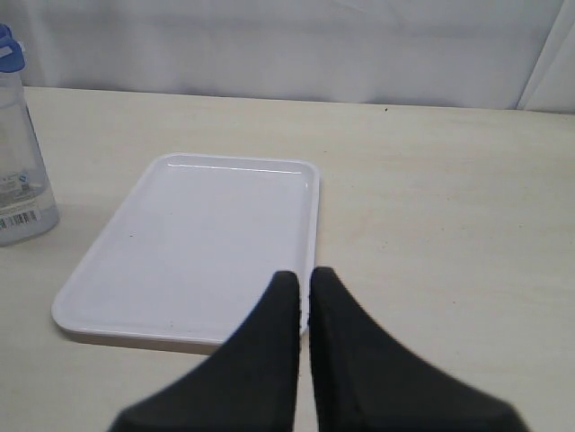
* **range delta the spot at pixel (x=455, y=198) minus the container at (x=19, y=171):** 11 centimetres
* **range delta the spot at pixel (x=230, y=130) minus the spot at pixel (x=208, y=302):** 27 centimetres
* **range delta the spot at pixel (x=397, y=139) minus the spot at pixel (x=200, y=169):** 9 centimetres
